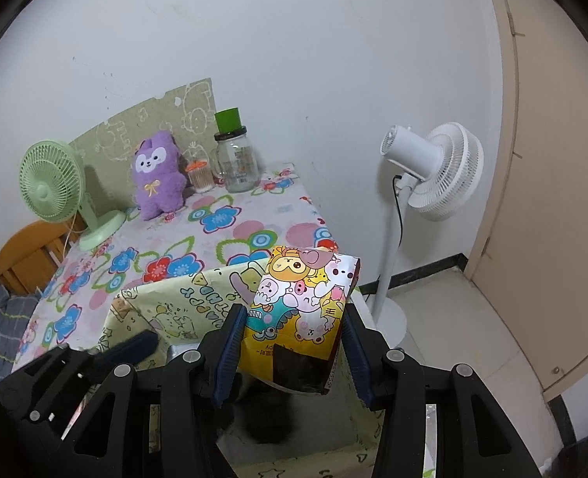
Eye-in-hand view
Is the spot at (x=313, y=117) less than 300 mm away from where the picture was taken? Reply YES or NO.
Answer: NO
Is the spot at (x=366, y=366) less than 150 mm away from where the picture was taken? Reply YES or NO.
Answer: YES
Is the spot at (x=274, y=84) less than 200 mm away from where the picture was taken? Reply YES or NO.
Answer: NO
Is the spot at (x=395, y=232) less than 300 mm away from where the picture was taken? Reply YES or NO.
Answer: NO
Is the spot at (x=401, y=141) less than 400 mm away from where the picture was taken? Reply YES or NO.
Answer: NO
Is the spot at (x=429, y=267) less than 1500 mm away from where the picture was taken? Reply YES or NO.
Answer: YES
